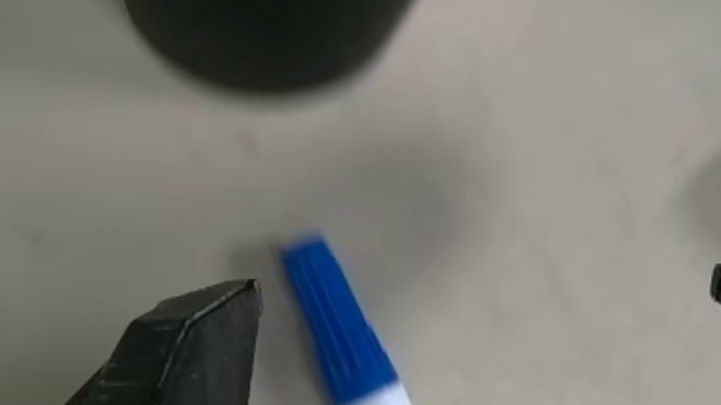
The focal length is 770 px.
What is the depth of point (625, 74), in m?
0.192
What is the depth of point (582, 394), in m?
0.162
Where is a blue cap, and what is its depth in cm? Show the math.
Pixel: (355, 365)
Opposite edges: (297, 242), (367, 394)
Size in pixels = sqrt((367 - 297)^2 + (394 - 242)^2) = 167 px
Actual size: about 3.3 cm
Depth = focal length * actual size / size in pixels = 770 * 3.3 / 167 = 15.2 cm
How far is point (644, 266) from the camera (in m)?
0.177
